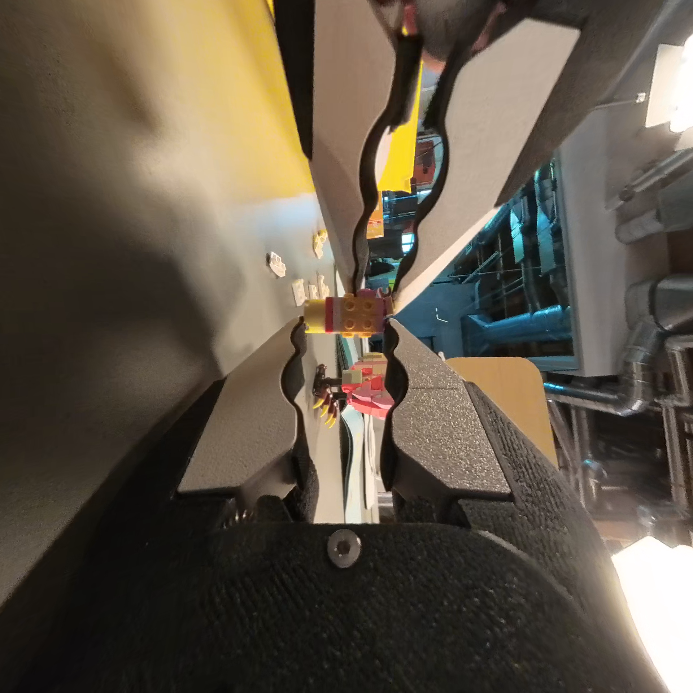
Q1. For this image, determine the depth of point (670, 86). A rough figure will do. Answer in a sentence.
A1. It's 75 centimetres away.

Q2. Next, the distance between point (670, 86) and point (157, 373). A rough figure will do. Tell me briefly.
A2. Close to 130 centimetres.

Q3. Estimate the distance that separates point (626, 418) and point (508, 191). A rough figure will do. Answer in a sentence.
A3. My estimate is 405 centimetres.

